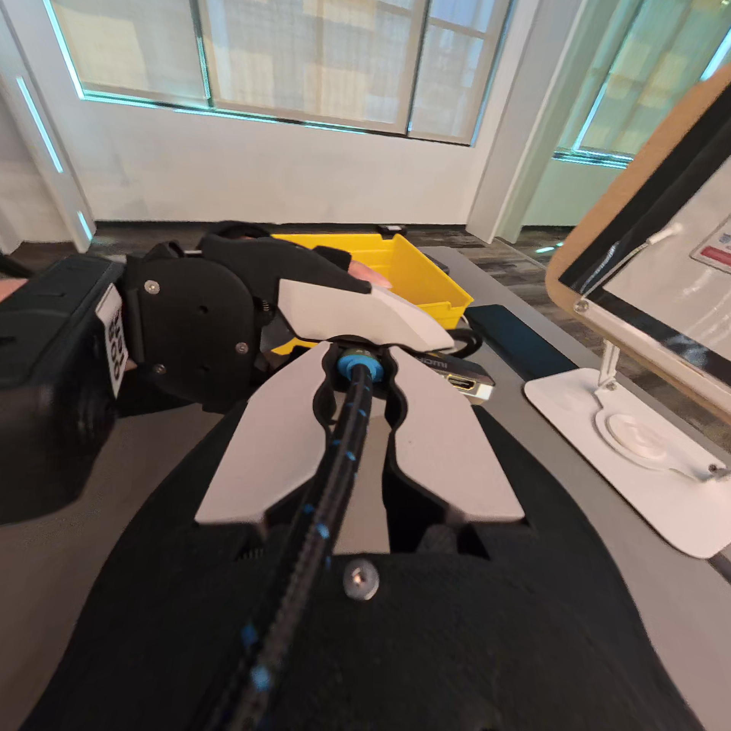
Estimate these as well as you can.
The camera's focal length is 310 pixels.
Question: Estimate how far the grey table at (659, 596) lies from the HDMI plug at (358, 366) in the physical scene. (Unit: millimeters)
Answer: Just about 334 millimeters.

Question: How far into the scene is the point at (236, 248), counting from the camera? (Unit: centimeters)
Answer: 12.6 centimeters, roughly.

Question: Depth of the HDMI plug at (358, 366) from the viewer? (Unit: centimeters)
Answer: It's about 12.2 centimeters away.

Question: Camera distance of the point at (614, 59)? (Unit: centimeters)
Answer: The point at (614, 59) sits about 293.7 centimeters away.

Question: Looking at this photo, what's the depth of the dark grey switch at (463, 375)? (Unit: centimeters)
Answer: 15.0 centimeters.

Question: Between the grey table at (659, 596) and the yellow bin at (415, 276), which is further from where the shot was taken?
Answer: The yellow bin lies farther out.

